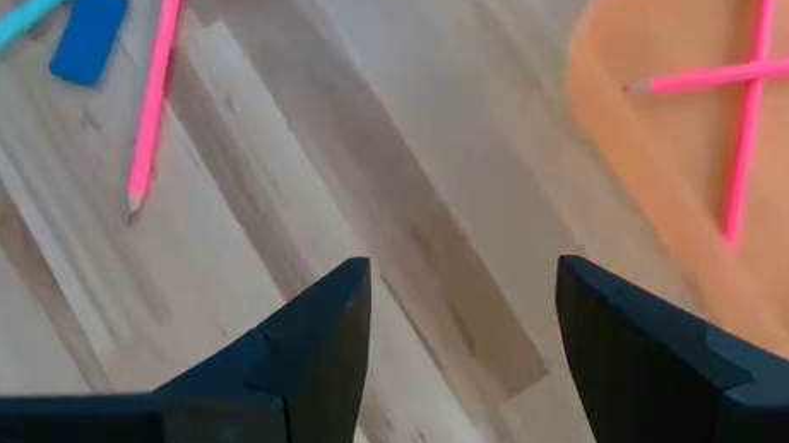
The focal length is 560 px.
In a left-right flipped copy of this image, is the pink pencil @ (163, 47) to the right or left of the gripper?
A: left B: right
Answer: B
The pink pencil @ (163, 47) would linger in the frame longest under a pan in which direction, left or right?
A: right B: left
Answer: B
